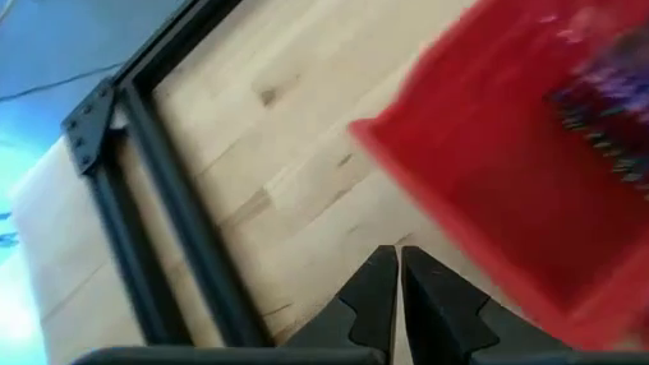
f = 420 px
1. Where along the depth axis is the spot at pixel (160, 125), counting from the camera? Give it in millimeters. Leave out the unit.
361
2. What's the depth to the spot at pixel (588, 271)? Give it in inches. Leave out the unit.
7
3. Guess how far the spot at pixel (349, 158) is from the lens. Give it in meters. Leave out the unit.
0.27
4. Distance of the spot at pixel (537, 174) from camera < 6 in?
No.
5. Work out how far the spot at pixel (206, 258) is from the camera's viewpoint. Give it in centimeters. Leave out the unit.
29
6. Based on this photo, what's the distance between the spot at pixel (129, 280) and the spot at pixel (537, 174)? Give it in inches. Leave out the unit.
11
